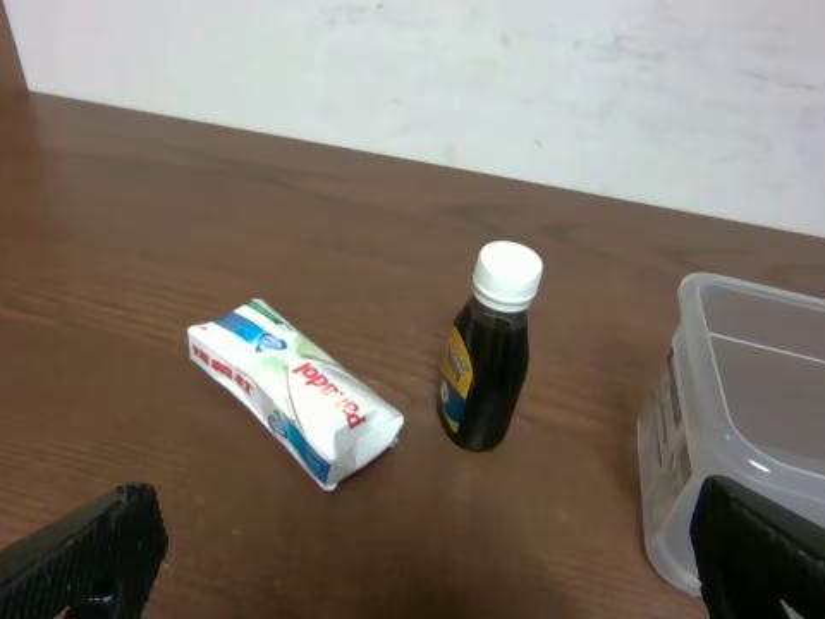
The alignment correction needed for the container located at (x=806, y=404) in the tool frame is 217 mm right and 108 mm down.
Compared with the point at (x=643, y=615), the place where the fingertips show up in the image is higher.
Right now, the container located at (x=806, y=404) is 302 mm from the gripper tips.
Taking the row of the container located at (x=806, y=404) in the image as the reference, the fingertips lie below it.
